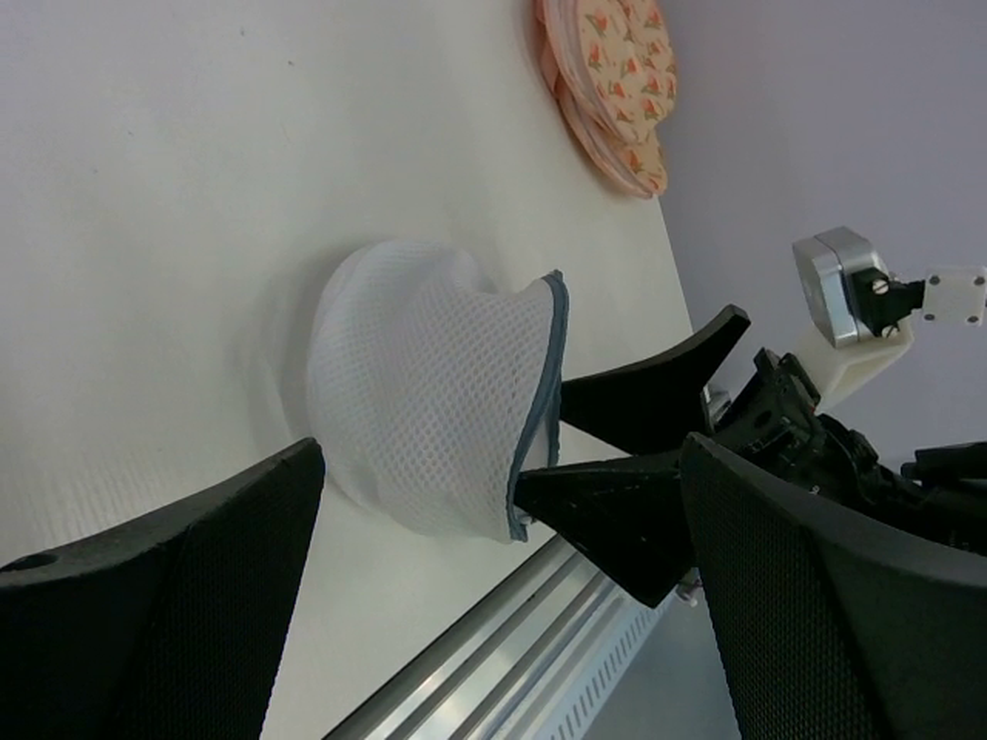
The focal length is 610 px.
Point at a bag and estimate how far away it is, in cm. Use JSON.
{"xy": [415, 404], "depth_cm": 27.0}
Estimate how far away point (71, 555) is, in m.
0.079
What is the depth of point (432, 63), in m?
0.452
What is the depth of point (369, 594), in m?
0.322
